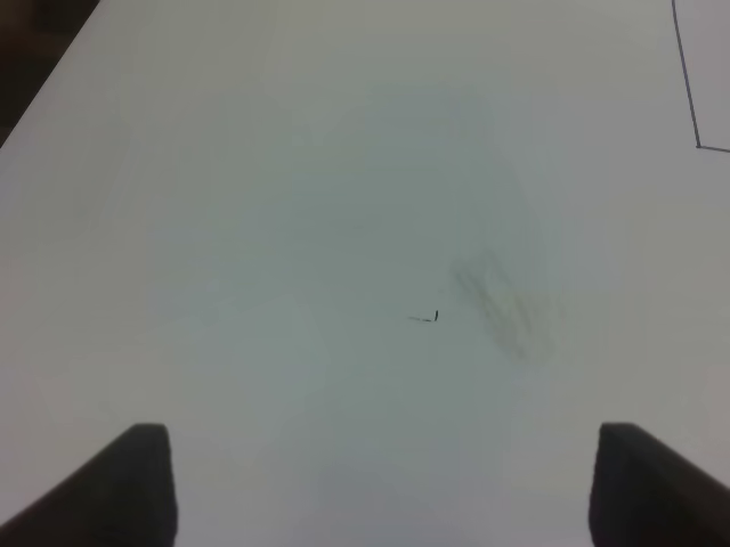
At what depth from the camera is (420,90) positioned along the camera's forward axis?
1.704 feet

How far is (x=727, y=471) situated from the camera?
0.368m

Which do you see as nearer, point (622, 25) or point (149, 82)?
point (149, 82)

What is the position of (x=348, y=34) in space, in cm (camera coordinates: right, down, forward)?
(-1.2, -18.6, 55.2)

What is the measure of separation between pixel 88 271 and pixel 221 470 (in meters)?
0.150

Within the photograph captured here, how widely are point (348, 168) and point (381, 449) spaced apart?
0.198 metres

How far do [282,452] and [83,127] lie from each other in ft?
0.895

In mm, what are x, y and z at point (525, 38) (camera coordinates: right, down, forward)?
(130, -186, 560)

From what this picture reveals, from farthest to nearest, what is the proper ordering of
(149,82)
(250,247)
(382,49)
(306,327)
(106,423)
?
(382,49) → (149,82) → (250,247) → (306,327) → (106,423)

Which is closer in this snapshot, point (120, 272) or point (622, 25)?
point (120, 272)

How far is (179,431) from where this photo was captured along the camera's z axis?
14.37 inches

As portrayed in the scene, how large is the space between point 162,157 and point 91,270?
0.096 m

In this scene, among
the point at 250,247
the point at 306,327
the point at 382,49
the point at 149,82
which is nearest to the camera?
the point at 306,327

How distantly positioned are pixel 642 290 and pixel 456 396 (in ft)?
0.461

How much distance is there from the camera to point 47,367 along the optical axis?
38.1 centimetres

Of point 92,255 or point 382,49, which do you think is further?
point 382,49

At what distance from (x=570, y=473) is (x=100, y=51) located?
0.438 m

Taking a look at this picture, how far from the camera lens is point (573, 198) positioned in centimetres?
46.8

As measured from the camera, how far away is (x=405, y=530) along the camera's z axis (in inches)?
13.48

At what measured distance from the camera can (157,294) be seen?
41.0 centimetres

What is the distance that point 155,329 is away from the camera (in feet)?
1.304

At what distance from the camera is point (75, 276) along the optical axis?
0.414 meters

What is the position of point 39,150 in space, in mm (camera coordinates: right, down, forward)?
(-216, -80, 467)
